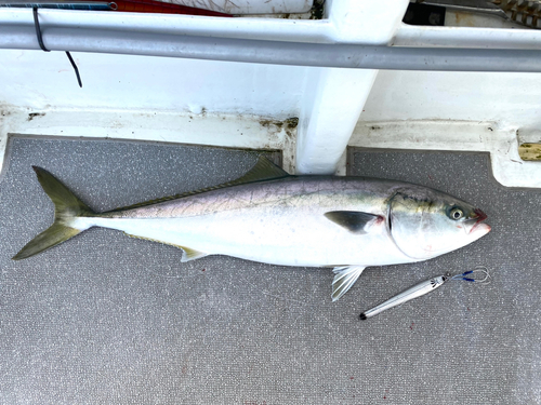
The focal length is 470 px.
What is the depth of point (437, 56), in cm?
56.9
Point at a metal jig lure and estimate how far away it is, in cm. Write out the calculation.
Position in the image: (426, 289)
Opposite edges: (359, 315), (486, 269)
Apparent size = √((486 - 359)² + (315 - 269)²) = 135 px
Physical size ≈ 24.9 cm
Depth = focal length × physical size / apparent size = 470 × 24.9 / 135 = 86.7 cm
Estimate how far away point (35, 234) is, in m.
0.874
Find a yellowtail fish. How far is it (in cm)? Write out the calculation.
Position in the image: (286, 223)
Opposite edges: (29, 242), (487, 226)
Apparent size = √((487 - 29)² + (242 - 226)²) = 458 px
Physical size ≈ 79.2 cm
Depth = focal length × physical size / apparent size = 470 × 79.2 / 458 = 81.3 cm
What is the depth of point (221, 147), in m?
0.907
